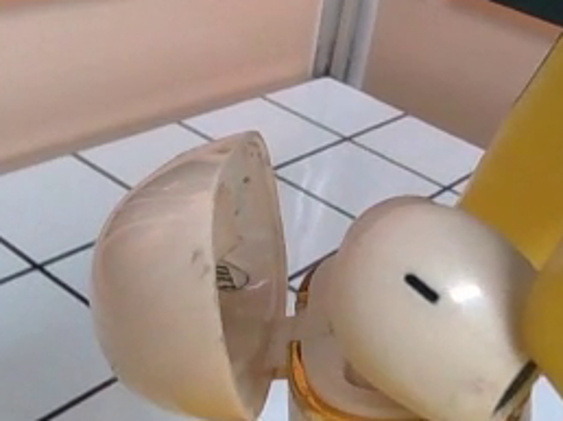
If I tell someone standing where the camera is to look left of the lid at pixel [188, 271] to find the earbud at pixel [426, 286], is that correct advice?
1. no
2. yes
1. no
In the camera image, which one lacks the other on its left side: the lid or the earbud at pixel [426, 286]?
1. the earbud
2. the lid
2. the lid
